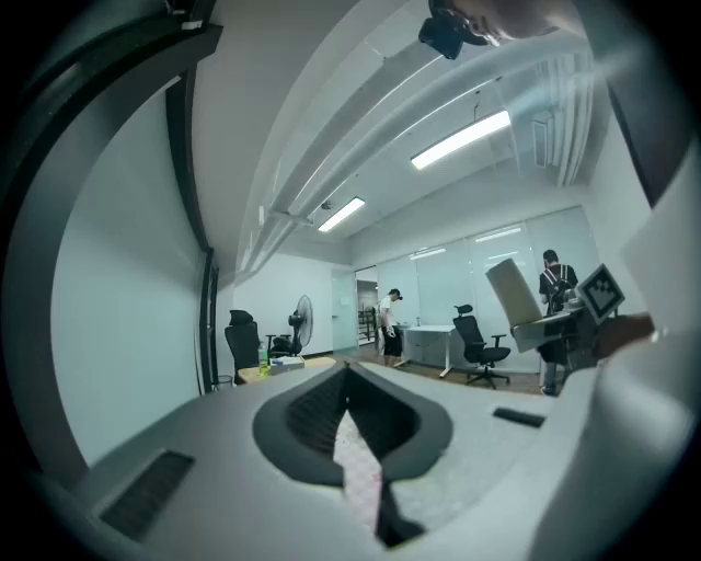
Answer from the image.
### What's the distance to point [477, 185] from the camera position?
87.7 inches

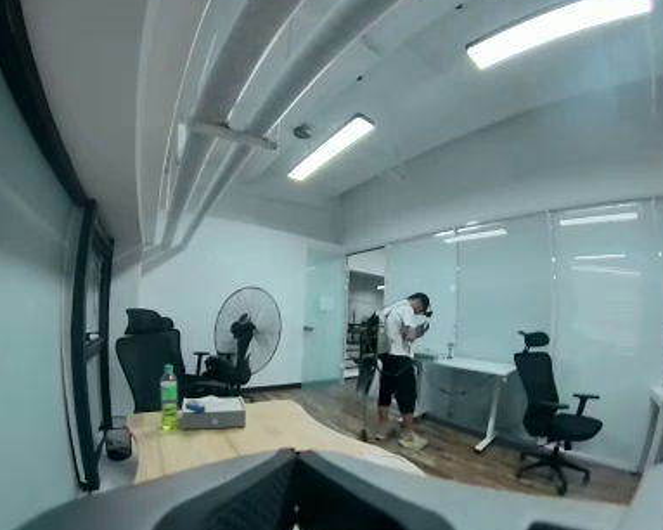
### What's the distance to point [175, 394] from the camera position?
28.9 inches

